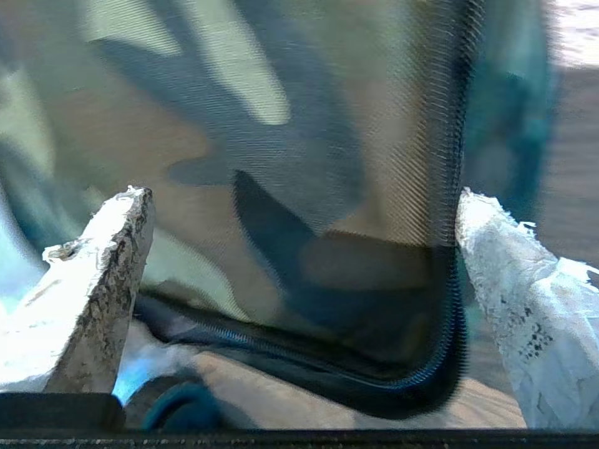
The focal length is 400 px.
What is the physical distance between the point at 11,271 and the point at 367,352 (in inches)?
38.96

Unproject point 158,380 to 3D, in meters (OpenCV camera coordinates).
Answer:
(-0.201, 0.223, 0.558)

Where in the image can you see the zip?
(428, 373)

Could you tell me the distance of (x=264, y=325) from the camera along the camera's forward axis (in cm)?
21.1

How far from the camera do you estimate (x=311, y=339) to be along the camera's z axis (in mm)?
198

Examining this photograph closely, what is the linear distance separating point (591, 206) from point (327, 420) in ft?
1.146

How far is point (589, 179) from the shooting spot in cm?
24.6

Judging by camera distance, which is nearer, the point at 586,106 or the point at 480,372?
the point at 586,106

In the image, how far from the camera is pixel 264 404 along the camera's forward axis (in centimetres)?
52.4

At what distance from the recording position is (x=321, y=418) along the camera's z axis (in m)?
0.470

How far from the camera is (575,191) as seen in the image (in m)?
0.252

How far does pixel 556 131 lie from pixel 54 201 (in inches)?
12.08

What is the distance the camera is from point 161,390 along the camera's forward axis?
53.2cm

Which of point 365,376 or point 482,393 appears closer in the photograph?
point 365,376

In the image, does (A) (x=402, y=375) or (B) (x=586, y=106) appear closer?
(A) (x=402, y=375)

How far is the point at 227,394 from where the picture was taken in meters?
0.567

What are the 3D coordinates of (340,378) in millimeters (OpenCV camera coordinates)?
(19, 72, 189)

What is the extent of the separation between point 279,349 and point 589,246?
202mm
